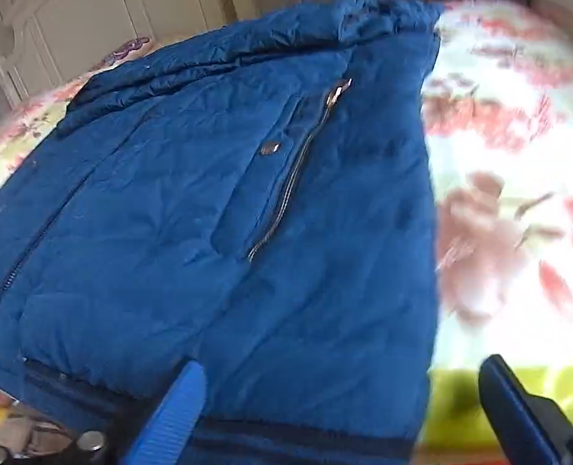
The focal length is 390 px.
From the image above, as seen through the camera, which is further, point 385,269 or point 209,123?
point 209,123

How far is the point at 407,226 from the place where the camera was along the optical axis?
0.151m

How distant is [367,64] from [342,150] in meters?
0.136

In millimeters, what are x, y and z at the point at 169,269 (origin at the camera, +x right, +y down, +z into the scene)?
(-53, 16, 169)

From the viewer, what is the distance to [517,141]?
0.202 metres

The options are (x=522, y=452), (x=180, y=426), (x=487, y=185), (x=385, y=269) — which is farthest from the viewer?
(x=487, y=185)

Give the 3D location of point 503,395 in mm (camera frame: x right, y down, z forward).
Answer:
(55, 42, 81)

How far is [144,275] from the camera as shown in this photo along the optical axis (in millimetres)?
169

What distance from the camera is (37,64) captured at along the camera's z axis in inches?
59.32

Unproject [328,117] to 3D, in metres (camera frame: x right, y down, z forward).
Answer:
(0.026, -0.073, 0.238)

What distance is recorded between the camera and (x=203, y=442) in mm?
116

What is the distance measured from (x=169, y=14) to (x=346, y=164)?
142.9 cm

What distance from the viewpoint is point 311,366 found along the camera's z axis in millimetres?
120

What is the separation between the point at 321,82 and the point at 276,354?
227 mm

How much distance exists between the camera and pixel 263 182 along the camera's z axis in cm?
20.0

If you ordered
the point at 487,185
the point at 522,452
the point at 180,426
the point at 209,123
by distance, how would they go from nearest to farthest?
the point at 522,452
the point at 180,426
the point at 487,185
the point at 209,123

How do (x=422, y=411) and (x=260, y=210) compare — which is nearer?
(x=422, y=411)

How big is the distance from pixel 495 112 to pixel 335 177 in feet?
0.471

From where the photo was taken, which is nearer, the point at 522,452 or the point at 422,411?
the point at 522,452

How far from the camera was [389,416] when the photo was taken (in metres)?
0.102

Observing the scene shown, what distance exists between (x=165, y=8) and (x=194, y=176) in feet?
4.540

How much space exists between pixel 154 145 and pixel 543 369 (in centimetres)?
28.4

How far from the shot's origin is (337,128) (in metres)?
0.222
